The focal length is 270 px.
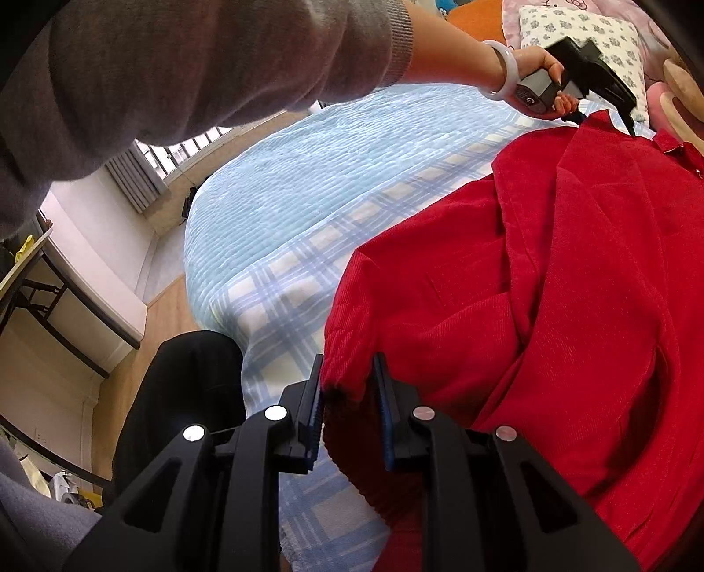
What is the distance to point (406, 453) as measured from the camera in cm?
6.2

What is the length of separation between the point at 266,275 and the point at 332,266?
70 millimetres

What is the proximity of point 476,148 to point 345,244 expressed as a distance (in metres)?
0.232

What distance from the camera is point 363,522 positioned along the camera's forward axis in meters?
0.113

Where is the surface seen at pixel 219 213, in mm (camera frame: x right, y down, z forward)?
(-246, -150, 445)

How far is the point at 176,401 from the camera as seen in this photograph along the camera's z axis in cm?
16.8

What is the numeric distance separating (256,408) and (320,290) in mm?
102

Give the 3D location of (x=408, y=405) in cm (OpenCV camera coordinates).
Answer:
(1.7, 3.5, 7.9)

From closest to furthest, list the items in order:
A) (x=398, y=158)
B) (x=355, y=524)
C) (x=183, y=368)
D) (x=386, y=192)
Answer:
(x=355, y=524), (x=183, y=368), (x=386, y=192), (x=398, y=158)

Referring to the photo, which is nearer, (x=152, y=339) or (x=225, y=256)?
(x=225, y=256)

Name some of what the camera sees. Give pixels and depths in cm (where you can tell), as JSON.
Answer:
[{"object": "light blue quilt", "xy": [307, 175], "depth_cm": 39.6}, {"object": "shirt", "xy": [549, 286]}, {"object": "wooden floor", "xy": [167, 308], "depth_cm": 117.7}, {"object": "folding table", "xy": [34, 281]}]

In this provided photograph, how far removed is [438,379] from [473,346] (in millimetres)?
24

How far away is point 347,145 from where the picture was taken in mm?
430

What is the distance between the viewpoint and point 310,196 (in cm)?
34.2

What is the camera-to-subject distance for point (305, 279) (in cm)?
22.9

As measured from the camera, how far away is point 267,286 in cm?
24.1

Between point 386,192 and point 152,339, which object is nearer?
point 386,192

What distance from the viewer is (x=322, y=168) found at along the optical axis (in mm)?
396
